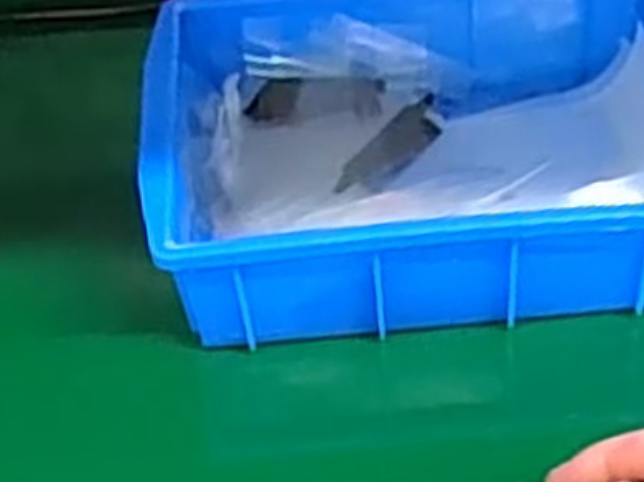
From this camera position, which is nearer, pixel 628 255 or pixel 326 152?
pixel 628 255

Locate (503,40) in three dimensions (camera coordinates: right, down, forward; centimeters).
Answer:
(7.5, -8.3, 53.6)

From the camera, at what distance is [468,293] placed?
0.458 meters

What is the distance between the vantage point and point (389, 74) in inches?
20.81

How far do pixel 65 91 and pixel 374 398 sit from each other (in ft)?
1.028

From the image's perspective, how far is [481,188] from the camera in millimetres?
491

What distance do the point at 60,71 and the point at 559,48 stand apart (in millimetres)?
308

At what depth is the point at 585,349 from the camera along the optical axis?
1.602 ft

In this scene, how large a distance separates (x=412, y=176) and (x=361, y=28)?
0.068 meters

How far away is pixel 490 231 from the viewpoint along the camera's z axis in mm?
439

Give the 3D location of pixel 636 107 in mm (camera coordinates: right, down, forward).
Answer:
(126, -53, 512)

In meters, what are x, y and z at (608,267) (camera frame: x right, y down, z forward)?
(0.102, 0.009, 0.453)

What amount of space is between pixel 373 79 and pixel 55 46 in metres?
0.258

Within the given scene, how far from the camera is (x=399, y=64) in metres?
0.530

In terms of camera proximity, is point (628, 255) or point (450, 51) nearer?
point (628, 255)

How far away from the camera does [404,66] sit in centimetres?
53.1

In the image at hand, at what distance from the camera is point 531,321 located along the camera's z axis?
47.6 cm

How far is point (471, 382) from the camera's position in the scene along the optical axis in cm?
49.5

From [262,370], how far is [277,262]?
0.229 feet

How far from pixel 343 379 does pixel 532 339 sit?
0.244ft
